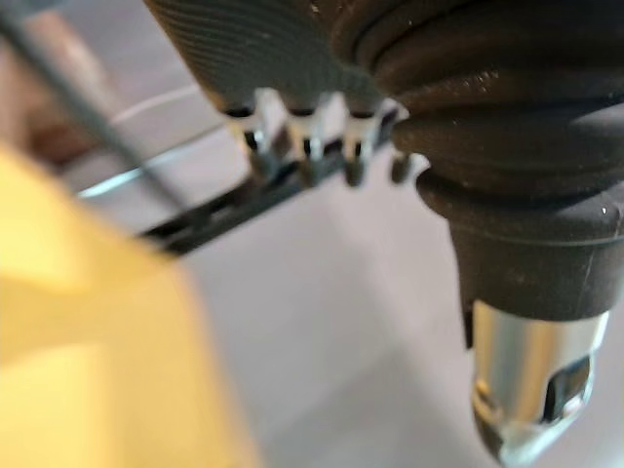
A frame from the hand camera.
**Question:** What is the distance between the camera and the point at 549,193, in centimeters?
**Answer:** It's roughly 7.0cm from the lens.

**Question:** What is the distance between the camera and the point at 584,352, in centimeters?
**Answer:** It's roughly 9.1cm from the lens.

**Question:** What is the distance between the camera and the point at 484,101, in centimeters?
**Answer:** It's roughly 6.4cm from the lens.

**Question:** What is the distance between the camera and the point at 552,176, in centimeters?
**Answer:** It's roughly 6.7cm from the lens.

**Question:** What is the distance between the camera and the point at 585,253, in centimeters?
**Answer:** It's roughly 7.6cm from the lens.

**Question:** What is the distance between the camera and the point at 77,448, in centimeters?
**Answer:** It's roughly 11.2cm from the lens.

